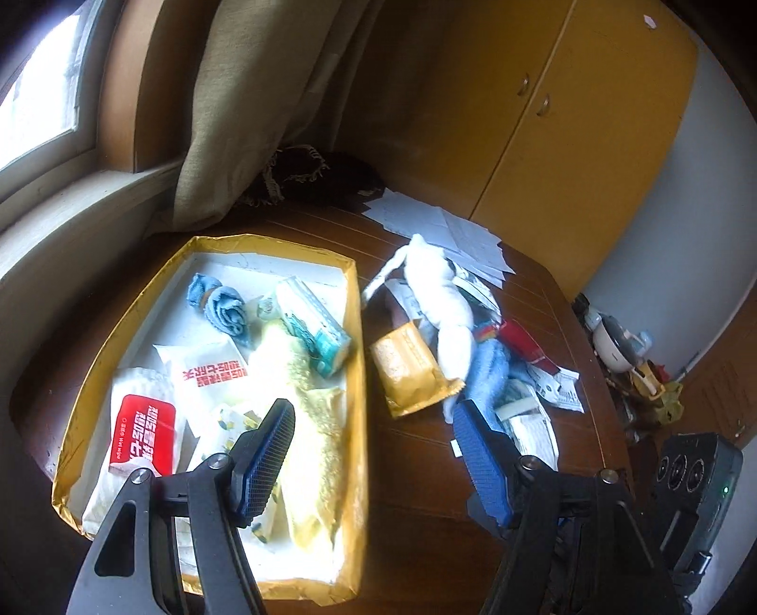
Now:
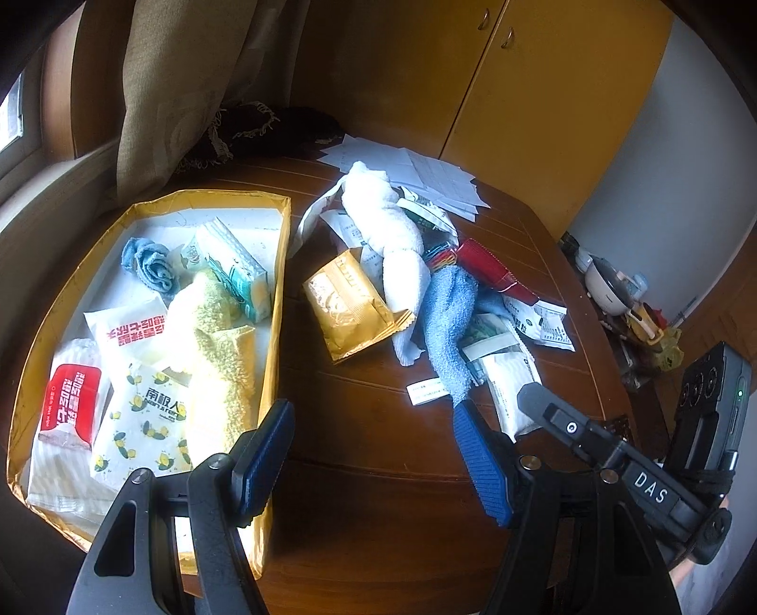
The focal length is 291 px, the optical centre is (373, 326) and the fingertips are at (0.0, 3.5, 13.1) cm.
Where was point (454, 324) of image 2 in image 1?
[493, 391]
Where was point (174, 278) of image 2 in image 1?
[245, 324]
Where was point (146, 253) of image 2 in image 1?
[223, 298]
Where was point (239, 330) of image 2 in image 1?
[331, 390]
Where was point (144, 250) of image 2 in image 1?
[221, 294]
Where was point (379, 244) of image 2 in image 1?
[436, 317]
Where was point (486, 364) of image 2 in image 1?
[513, 424]
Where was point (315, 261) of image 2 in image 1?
[377, 325]
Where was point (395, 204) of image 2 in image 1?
[451, 282]
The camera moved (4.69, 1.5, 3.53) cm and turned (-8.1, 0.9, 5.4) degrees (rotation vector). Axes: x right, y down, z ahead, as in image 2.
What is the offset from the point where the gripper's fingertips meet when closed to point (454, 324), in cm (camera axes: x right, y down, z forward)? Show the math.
In image 1: (493, 391)
Lens distortion: too large to triangulate
Depth ≈ 21.2 cm
Right of the camera = (x − centre x) × depth / focal length = (454 − 373) × 21.2 / 291 = 5.9 cm
Down from the camera = (y − centre y) × depth / focal length = (324 − 326) × 21.2 / 291 = -0.1 cm
From the fingertips = (right, down, depth) − fingertips = (5.9, -0.1, 21.2) − (0.0, 3.5, 13.1) = (5.9, -3.6, 8.1) cm
Between the fingers? no
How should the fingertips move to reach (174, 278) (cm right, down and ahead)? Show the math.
In image 1: (245, 324)
Lens distortion: too large to triangulate
Depth ≈ 19.1 cm
Right of the camera ≈ -16.0 cm
Down from the camera ≈ -3.9 cm
From the fingertips = (right, down, depth) − fingertips = (-16.0, -3.9, 19.1) − (0.0, 3.5, 13.1) = (-16.0, -7.4, 6.0) cm
Between the fingers? no
